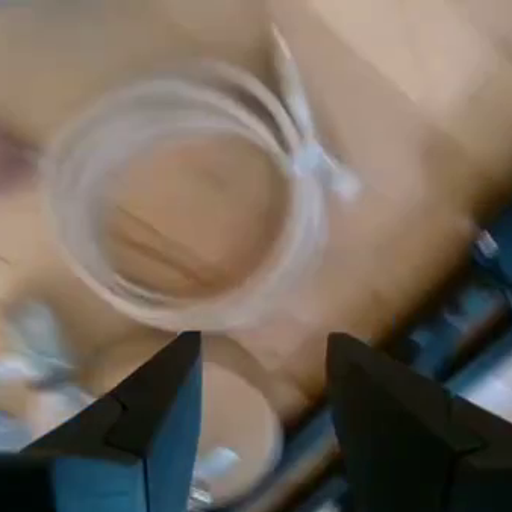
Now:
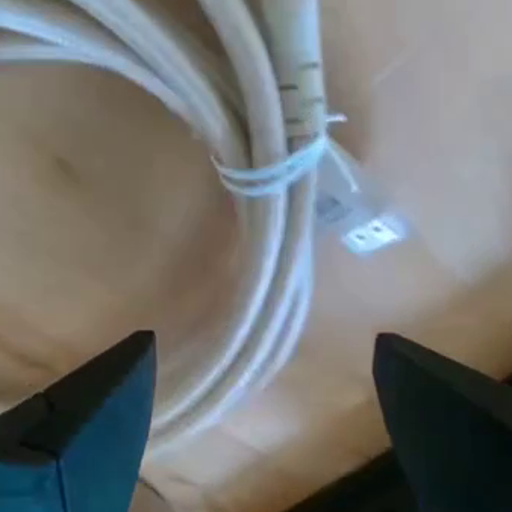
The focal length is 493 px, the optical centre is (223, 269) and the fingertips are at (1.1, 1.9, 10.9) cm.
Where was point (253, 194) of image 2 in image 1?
[294, 178]
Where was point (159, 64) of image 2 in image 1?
[251, 128]
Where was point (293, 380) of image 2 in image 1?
[321, 273]
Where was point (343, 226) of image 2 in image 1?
[332, 184]
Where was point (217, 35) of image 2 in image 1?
[270, 113]
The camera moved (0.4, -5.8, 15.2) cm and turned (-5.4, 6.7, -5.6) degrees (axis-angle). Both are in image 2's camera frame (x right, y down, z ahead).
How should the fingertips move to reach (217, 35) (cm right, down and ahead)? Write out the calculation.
In image 1: (270, 113)
Lens distortion: small, but the parallax is too slight for a reliable depth
Estimated depth ≈ 9.7 cm
Right of the camera = (x − centre x) × depth / focal length = (217 − 223) × 9.7 / 493 = -0.1 cm
Down from the camera = (y − centre y) × depth / focal length = (35 − 269) × 9.7 / 493 = -4.6 cm
From the fingertips = (right, down, depth) − fingertips = (-0.1, -4.6, 9.7) − (1.1, 1.9, 10.9) = (-1.2, -6.5, -1.2) cm
Would closing now pinch that exact spot? no
